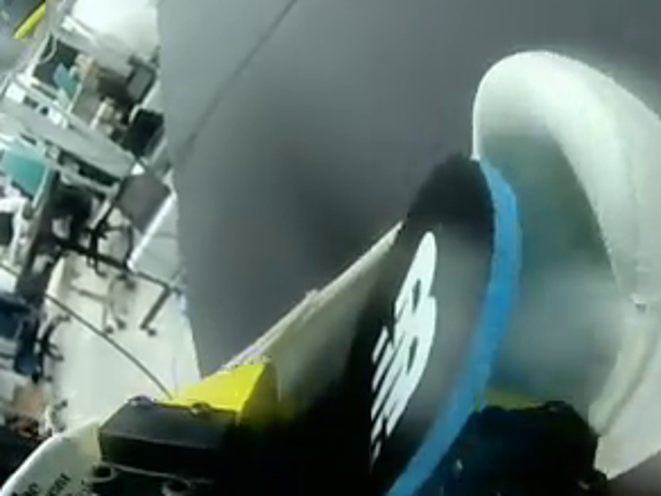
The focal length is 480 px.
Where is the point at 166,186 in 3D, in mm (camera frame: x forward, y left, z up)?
(1887, 680, 240)

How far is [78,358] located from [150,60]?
2.469 metres

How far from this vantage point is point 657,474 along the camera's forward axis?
117 millimetres

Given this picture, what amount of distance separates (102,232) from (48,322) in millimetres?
1388

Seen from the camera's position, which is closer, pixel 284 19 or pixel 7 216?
pixel 284 19

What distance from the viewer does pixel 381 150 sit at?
0.902ft

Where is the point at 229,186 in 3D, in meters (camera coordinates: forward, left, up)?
(0.415, 0.089, 0.053)

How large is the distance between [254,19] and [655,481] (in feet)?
1.978

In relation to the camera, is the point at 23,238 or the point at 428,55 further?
the point at 23,238

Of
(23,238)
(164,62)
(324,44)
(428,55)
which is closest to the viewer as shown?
(428,55)

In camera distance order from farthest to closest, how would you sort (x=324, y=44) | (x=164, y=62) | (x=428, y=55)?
(x=164, y=62), (x=324, y=44), (x=428, y=55)

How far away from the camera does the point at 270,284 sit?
12.32 inches

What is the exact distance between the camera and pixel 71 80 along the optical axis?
3.225 metres

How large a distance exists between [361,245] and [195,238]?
22.0cm

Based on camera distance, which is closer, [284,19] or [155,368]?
[284,19]

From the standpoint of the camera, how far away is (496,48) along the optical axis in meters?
0.231

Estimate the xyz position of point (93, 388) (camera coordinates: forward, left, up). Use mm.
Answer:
(2777, 1542, -953)

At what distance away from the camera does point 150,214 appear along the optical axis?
192.5cm

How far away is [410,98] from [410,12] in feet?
0.268

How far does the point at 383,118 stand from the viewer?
284mm

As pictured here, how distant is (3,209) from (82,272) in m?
1.397

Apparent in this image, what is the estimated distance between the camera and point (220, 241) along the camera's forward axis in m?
0.390

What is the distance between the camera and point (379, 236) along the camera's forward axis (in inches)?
9.92
